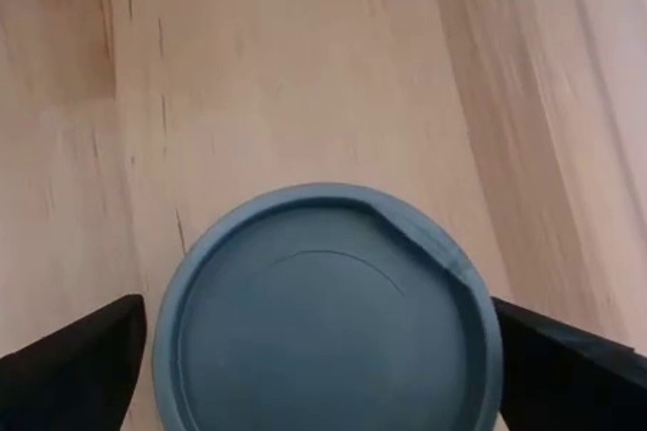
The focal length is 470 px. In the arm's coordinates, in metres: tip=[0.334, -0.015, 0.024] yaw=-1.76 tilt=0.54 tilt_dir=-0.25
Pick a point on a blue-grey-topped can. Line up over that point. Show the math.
Blue-grey-topped can: at (325, 335)
Going straight down, the gripper lands at: (314, 311)
Error right in the picture ≈ -0.001 m
Error up in the picture ≈ -0.004 m
Picture right, in the arm's axes = (cos(yaw), sin(yaw)) = (cos(-1.76), sin(-1.76)) = (-0.188, -0.982)
Picture up, in the arm's axes = (-sin(yaw), cos(yaw)) = (0.982, -0.188)
Move = error right * picture right + error up * picture up = -0.001 * (-0.188, -0.982) + (-0.004) * (0.982, -0.188) = (-0.004, 0.002) m
Target = tip + move = (0.334, -0.015) + (-0.004, 0.002) = (0.330, -0.013) m
Length of the move = sqrt((-0.004)^2 + 0.002^2) = 0.004 m
Already lined up (within 0.02 m)? 0.004 < 0.02, so yes
